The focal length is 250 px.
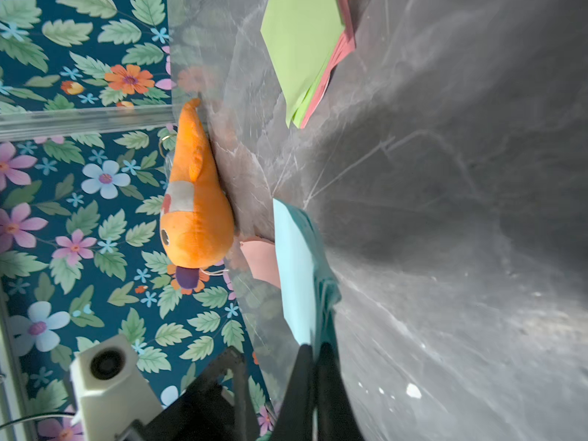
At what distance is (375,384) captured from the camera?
0.18 meters

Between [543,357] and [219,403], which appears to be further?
[219,403]

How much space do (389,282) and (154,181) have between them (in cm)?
64.8

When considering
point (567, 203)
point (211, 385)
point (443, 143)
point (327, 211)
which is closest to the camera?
point (567, 203)

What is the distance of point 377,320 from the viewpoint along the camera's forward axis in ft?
0.53

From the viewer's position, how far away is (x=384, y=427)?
0.623ft

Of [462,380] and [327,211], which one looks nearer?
[462,380]

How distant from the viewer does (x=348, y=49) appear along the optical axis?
4.68 inches

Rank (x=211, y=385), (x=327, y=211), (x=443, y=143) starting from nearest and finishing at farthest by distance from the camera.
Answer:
(x=443, y=143) → (x=327, y=211) → (x=211, y=385)

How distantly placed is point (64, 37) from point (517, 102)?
627mm

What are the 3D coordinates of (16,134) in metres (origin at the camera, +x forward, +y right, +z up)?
(0.535, -0.557, 0.161)

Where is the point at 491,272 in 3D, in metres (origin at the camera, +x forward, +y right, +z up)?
(0.093, 0.077, -0.019)

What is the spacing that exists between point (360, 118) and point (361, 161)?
0.02 meters

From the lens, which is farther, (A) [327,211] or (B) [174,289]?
(B) [174,289]

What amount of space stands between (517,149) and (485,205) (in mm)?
20

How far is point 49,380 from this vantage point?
0.50m

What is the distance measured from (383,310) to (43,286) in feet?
2.15

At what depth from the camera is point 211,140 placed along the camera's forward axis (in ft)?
1.26

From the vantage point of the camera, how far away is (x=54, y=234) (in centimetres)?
53.9

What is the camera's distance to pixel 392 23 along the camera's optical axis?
0.325ft

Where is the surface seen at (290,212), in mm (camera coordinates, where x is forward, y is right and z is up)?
(108, -1, 3)

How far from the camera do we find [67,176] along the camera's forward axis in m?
0.56

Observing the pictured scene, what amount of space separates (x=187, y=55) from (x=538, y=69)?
42.3cm
